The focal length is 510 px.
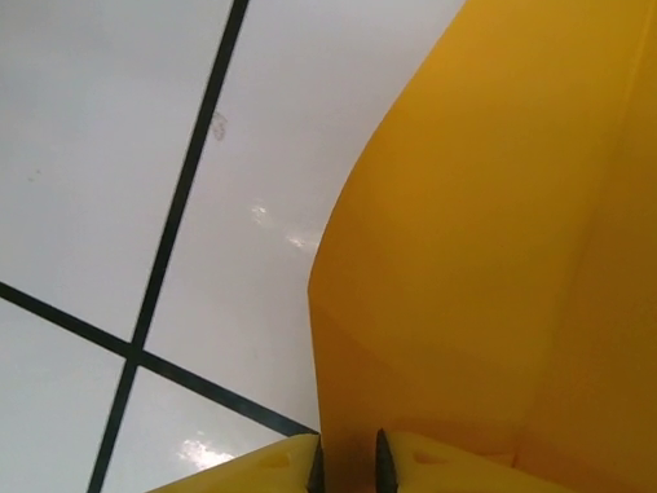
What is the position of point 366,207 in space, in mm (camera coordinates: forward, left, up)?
(98, -7, 7)

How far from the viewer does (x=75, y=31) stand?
4.96 inches

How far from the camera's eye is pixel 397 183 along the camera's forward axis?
3.79 inches

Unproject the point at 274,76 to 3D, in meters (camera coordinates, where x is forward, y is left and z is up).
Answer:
(0.111, 0.011, 0.036)

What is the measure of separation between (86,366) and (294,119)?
78mm

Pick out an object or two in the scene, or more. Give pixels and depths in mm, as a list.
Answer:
- thin folded orange-yellow paper sheet (536,214): 91 mm

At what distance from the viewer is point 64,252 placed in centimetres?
12.7

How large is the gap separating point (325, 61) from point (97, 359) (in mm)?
87

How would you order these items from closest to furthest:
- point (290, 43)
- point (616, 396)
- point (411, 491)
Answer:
point (411, 491), point (616, 396), point (290, 43)

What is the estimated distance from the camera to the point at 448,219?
9.4 centimetres

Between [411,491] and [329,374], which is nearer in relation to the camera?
[411,491]

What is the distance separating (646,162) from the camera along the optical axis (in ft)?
0.283

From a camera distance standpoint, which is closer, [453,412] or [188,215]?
[453,412]

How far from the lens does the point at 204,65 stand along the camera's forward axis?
0.379ft

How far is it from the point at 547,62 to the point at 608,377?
0.186 feet

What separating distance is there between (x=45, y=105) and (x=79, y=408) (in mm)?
75

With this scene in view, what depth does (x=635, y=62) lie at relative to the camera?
0.087 m

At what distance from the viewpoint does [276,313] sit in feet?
0.361
